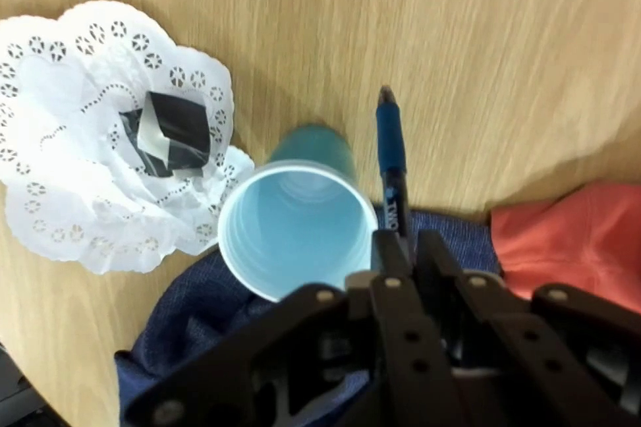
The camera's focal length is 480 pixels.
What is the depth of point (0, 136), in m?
0.388
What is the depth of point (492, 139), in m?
0.383
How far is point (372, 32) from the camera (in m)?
0.345
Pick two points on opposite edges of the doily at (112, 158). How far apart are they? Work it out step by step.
Physical size ≈ 20.5 cm
Endpoints: (72, 8), (144, 273)
Apparent size = √((144 − 72)² + (273 − 8)²) = 275 px
